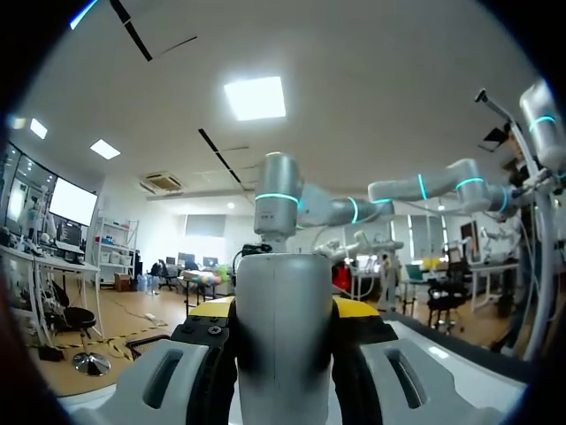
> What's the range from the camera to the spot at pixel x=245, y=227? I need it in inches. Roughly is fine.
about 197 in
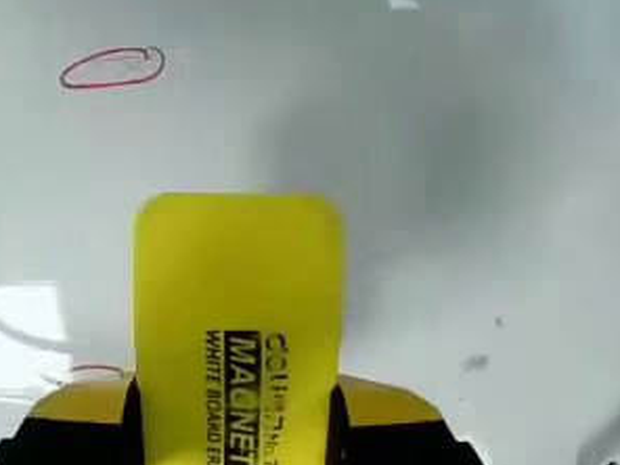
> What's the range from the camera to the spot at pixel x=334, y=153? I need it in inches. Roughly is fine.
about 8 in
